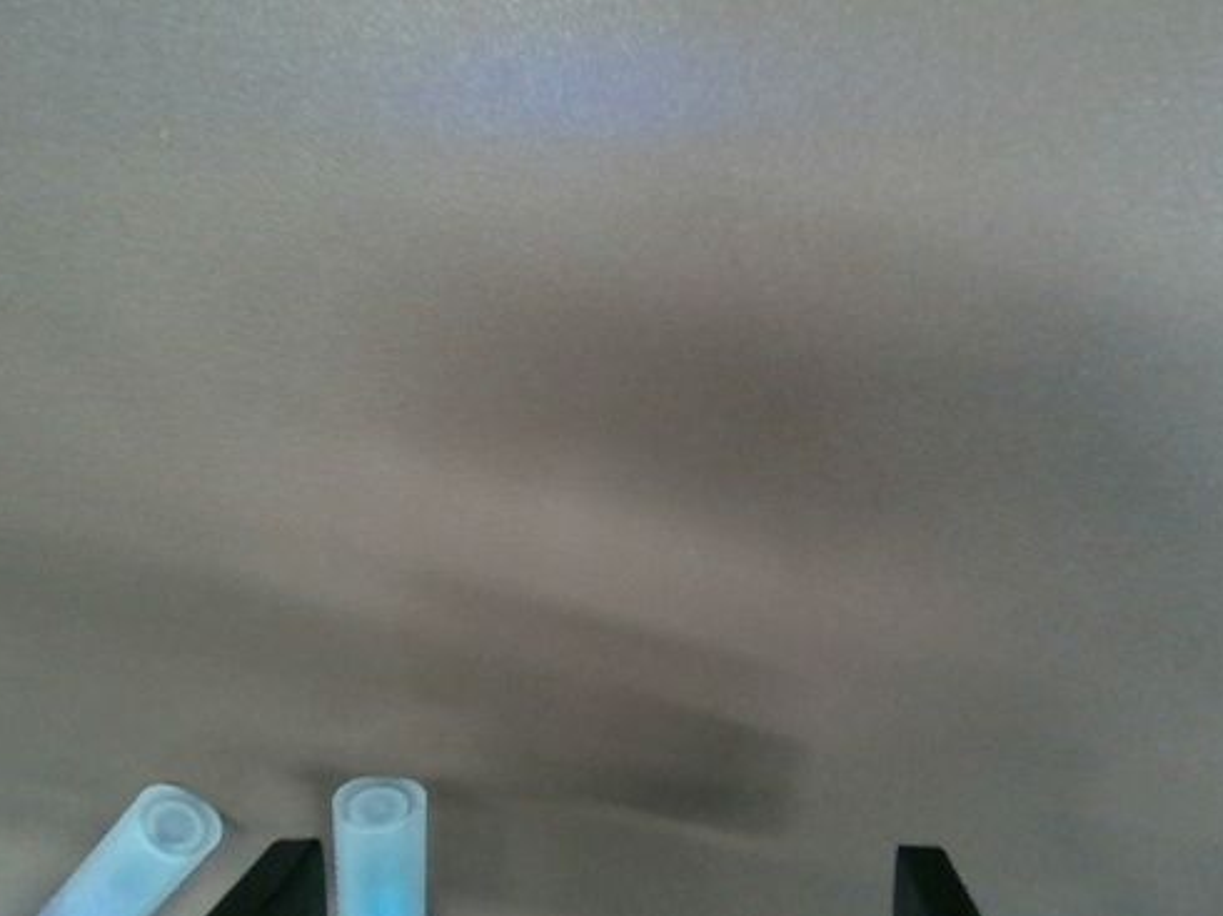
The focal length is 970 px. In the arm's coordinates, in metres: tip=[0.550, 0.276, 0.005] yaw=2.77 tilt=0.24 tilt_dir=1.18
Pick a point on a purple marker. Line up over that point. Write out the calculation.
Purple marker: at (118, 874)
Going straight down, the gripper lands at: (624, 833)
Offset right in the picture ~ -0.087 m
Offset up in the picture ~ -0.001 m
Picture right, in the arm's axes = (cos(yaw), sin(yaw)) = (cos(2.77), sin(2.77)) = (-0.932, 0.363)
Picture up, in the arm's axes = (-sin(yaw), cos(yaw)) = (-0.363, -0.932)
Move = offset right * picture right + offset up * picture up = -0.087 * (-0.932, 0.363) + (-0.001) * (-0.363, -0.932) = (0.081, -0.031) m
New position = tip + move = (0.550, 0.276) + (0.081, -0.031) = (0.631, 0.245) m
Distance to move = sqrt(0.081**2 + (-0.031)**2) = 0.087 m
Lined up before moving (within 0.02 m)? 0.087 >= 0.02, so no
